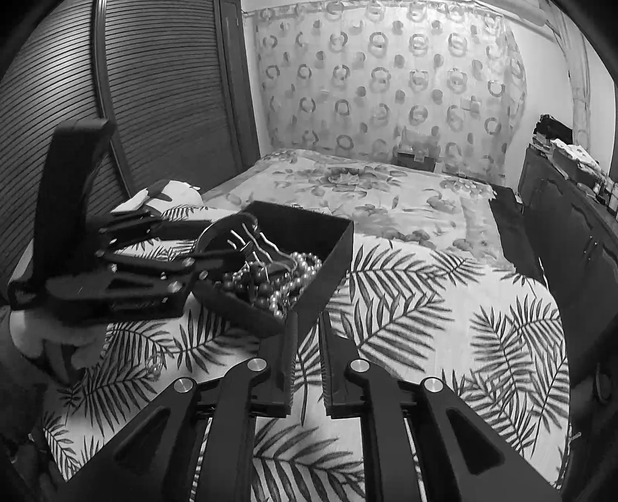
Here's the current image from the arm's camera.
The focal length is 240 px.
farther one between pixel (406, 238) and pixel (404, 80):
pixel (404, 80)
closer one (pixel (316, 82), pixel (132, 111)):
pixel (132, 111)
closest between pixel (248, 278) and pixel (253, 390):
pixel (253, 390)
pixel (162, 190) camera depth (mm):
649
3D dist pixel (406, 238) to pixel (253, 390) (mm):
745
